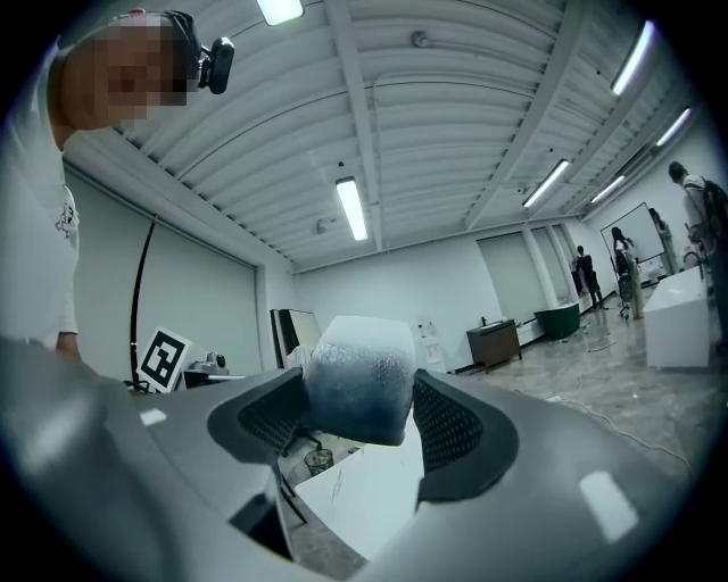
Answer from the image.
(1) Along the viewing direction, how far away is the spot at pixel (437,347) in feet? Reply in plain English.
Solution: Around 9.2 ft.
(2) Along the viewing direction, how far away is the spot at pixel (353,250) in feet? Reply in plain English.
Solution: Around 12.0 ft.
(3) Along the viewing direction, how far away is the spot at pixel (448,199) in feet? Reply in plain English.
Solution: Around 8.3 ft.
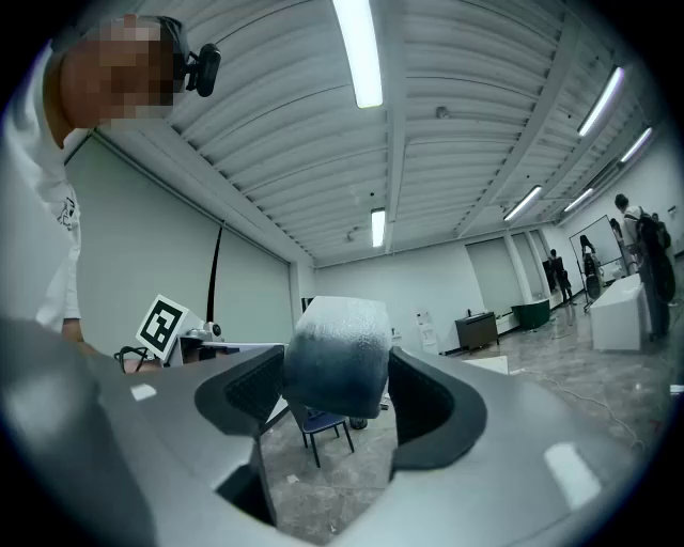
(4) Along the viewing direction, how far away is the spot at pixel (260,142) in feet? Reply in plain English.
Solution: Around 4.1 ft.
(5) Along the viewing direction, how far away is the spot at pixel (207,193) in feet? Reply in plain English.
Solution: Around 4.5 ft.
(6) Along the viewing direction, how far away is the spot at pixel (452,182) in feet? Reply in plain English.
Solution: Around 6.8 ft.
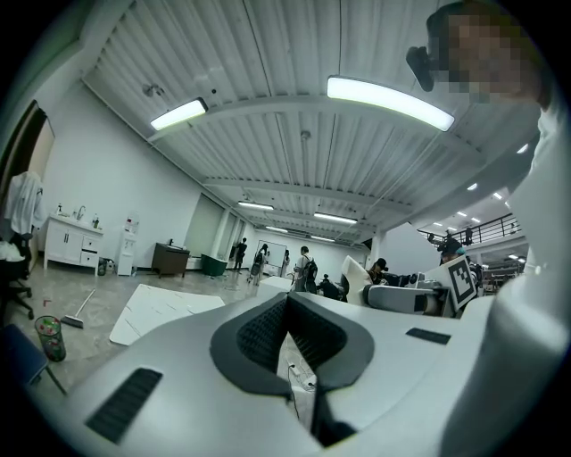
(7) Along the viewing direction, how far away is the spot at pixel (214,200) in feet? Reply in plain English.
Solution: Around 15.1 ft.
(8) Along the viewing direction, how far away is the spot at pixel (325,222) in feet? Reply in plain English.
Solution: Around 15.4 ft.
(9) Along the viewing direction, how far away is the spot at pixel (209,221) in feet? Reply in plain English.
Solution: Around 15.4 ft.
